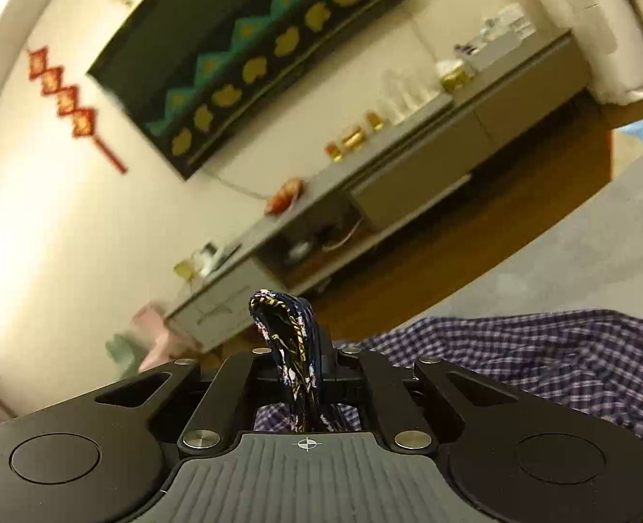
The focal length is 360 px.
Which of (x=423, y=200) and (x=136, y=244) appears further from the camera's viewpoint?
(x=136, y=244)

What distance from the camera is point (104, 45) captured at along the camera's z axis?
1310 millimetres

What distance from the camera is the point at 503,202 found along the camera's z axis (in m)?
1.22

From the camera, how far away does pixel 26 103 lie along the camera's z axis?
1440mm

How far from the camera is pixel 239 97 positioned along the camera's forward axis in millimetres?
1352

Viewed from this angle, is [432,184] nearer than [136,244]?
Yes

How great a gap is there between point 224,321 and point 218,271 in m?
0.26

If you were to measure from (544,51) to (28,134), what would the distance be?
2641mm

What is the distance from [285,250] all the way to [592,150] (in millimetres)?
1369

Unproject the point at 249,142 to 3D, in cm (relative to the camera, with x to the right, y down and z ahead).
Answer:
(-32.1, -53.7, 153.7)

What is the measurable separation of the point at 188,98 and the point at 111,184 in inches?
27.85

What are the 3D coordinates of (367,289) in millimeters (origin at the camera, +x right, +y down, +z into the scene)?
(188, 115, 1462)

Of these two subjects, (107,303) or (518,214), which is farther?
(107,303)

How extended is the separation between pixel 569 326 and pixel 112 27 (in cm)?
200.8

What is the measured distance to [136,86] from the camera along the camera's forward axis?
1.32 metres

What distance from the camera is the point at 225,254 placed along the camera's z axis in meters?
1.65

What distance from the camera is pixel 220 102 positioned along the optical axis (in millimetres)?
1364

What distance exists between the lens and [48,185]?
168.6 centimetres

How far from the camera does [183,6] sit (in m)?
1.15

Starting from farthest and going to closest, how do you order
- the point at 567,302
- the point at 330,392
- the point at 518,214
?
the point at 518,214 → the point at 567,302 → the point at 330,392

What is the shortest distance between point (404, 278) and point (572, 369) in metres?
1.13

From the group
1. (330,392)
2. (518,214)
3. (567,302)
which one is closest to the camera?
(330,392)

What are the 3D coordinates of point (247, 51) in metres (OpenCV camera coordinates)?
(-0.293, -0.848, 1.250)
